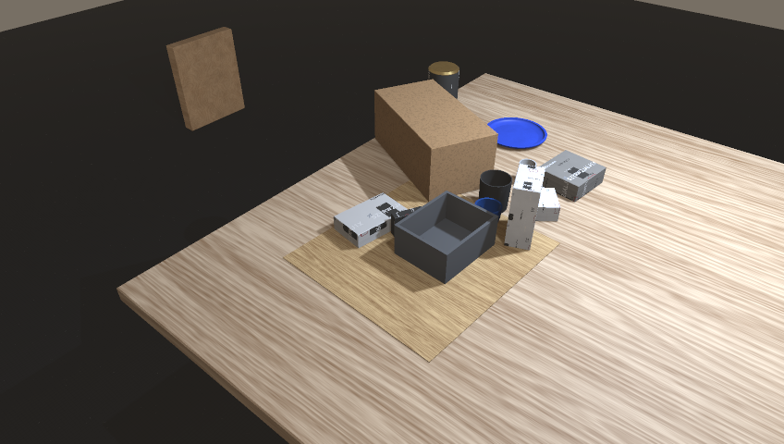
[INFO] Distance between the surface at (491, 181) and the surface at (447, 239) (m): 0.16
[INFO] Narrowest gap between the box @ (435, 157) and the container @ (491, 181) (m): 0.03
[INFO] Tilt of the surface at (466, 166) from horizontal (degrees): 90
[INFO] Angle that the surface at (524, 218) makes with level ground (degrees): 90
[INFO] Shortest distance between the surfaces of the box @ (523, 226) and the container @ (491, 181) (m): 0.02
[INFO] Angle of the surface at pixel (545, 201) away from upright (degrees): 90
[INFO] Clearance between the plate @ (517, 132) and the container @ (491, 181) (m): 0.17
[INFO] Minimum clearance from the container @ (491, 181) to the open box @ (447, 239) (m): 0.06
